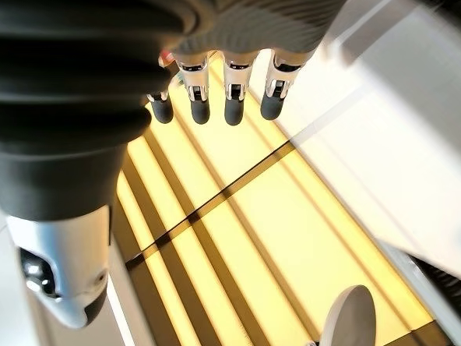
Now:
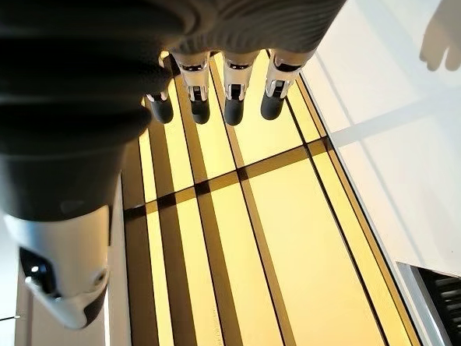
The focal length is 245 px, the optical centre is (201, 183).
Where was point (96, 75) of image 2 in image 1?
on the gripper
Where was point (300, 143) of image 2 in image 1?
[270, 152]
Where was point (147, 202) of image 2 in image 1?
[143, 249]
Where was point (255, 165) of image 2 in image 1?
[236, 182]
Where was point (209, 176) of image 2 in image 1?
[196, 206]
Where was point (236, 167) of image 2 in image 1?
[220, 190]
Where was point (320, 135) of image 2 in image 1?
[284, 141]
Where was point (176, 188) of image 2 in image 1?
[169, 227]
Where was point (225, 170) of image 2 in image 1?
[211, 196]
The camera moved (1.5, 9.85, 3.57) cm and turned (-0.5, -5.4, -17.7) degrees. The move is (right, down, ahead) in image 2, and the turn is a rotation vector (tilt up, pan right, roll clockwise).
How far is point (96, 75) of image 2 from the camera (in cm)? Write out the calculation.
Match in image 1: it moves with the camera, so can't triangulate
Depth by eye ≈ 5.3 cm
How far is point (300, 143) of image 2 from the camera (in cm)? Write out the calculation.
Match in image 1: (270, 152)
Lens distortion: small
With the camera's turn undone = (270, 152) rotated by (0.5, 5.4, 17.7) degrees = (302, 176)
Disparity in y = 176 − 143 = 33 px
Pixels from centre = 176 − 183 = -7 px
Depth = (focal length × move down − pixels from centre × move ahead) / disparity = (245 × 9.85 − (-7) × 3.57) / 33 = (2413.25 − (-24.99)) / 33 = 2438.24 / 33 = 73.9 cm
